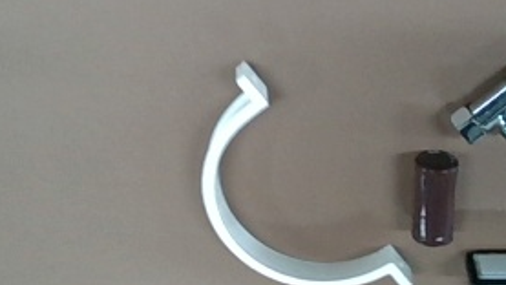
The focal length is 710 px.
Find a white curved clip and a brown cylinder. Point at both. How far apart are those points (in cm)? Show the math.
White curved clip: at (309, 274), depth ~ 51.7 cm
Brown cylinder: at (435, 183), depth ~ 47.2 cm
Difference in the image plane ~ 10.9 cm
Depth difference = 51.7 - 47.2 = 4.5 cm
Straight-line distance = sqrt(difference in the image plane**2 + depth difference**2) = sqrt(10.9**2 + 4.5**2) = 11.8 cm
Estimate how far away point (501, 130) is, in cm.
46.5
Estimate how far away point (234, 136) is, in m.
0.492
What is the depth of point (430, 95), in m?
0.473
